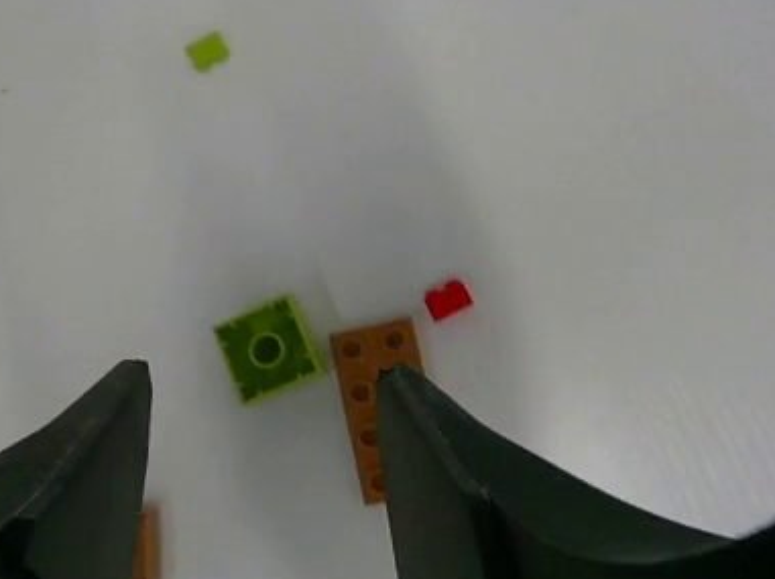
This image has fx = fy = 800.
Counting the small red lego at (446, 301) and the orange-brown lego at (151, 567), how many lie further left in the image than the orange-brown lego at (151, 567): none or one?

none

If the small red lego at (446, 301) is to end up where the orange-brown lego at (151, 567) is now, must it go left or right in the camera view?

left

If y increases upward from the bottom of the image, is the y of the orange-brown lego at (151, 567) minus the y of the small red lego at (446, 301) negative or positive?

negative

